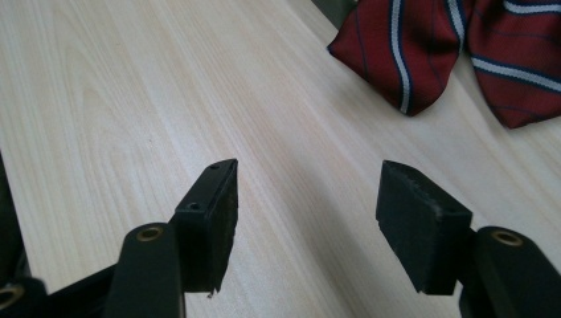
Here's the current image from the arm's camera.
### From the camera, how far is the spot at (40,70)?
~20.6 centimetres.

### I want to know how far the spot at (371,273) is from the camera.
~14.0 centimetres.

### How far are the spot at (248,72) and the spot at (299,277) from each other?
~12.3 centimetres.

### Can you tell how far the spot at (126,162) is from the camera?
~17.5 centimetres.

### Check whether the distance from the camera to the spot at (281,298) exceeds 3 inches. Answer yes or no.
Yes.

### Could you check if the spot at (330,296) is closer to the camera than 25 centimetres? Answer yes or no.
Yes.

